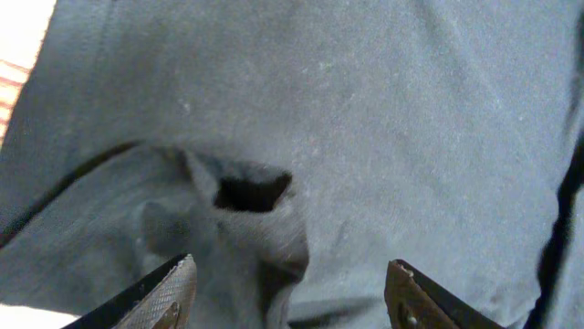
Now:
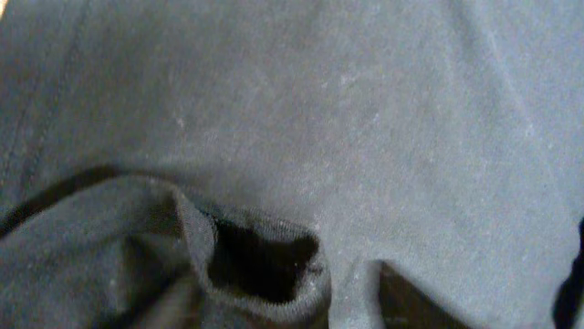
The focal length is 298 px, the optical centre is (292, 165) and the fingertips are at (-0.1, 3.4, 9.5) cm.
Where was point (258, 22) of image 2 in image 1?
[245, 21]
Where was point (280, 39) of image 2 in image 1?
[264, 35]
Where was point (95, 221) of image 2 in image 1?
[124, 185]
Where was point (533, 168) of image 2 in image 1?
[504, 139]
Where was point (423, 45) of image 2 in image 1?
[391, 33]
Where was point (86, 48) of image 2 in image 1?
[110, 50]
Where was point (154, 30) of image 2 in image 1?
[162, 33]
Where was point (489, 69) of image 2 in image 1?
[453, 51]
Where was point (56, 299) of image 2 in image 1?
[97, 251]
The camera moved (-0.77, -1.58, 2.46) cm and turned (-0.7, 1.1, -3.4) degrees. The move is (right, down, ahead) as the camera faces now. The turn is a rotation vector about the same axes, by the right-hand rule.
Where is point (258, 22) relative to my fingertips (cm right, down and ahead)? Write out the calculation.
In image 1: (245, 21)
Lens distortion: small
Without the rotation = (245, 21) rotated by (0.7, -1.1, 3.4) degrees = (248, 13)
Disparity in x = 248 − 258 = -10 px
Pixels from centre = 248 − 292 = -44 px
Depth = (focal length × move right − pixels from centre × move ahead) ÷ disparity = (298 × (-0.77) − (-44) × 2.46) ÷ (-10) = (-229.46 − (-108.24)) ÷ (-10) = -121.22 ÷ (-10) = 12.1 cm
Right of the camera = (x − centre x) × depth ÷ focal length = (258 − 292) × 12.1 ÷ 298 = -1.4 cm
Down from the camera = (y − centre y) × depth ÷ focal length = (22 − 165) × 12.1 ÷ 298 = -5.8 cm
From the fingertips = (right, down, depth) − fingertips = (-1.4, -5.8, 12.1) − (-0.1, 3.4, 9.5) = (-1.3, -9.2, 2.6) cm
Would the fingertips close on that exact spot? no
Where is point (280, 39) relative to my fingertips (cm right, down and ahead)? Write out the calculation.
In image 1: (264, 35)
Lens distortion: small
Without the rotation = (264, 35) rotated by (0.7, -1.1, 3.4) degrees = (266, 29)
Disparity in x = 266 − 280 = -14 px
Pixels from centre = 266 − 292 = -26 px
Depth = (focal length × move right − pixels from centre × move ahead) ÷ disparity = (298 × (-0.77) − (-26) × 2.46) ÷ (-14) = (-229.46 − (-63.96)) ÷ (-14) = -165.5 ÷ (-14) = 11.8 cm
Right of the camera = (x − centre x) × depth ÷ focal length = (280 − 292) × 11.8 ÷ 298 = -0.5 cm
Down from the camera = (y − centre y) × depth ÷ focal length = (39 − 165) × 11.8 ÷ 298 = -5.0 cm
From the fingertips = (right, down, depth) − fingertips = (-0.5, -5.0, 11.8) − (-0.1, 3.4, 9.5) = (-0.4, -8.4, 2.3) cm
Would the fingertips close on that exact spot? no
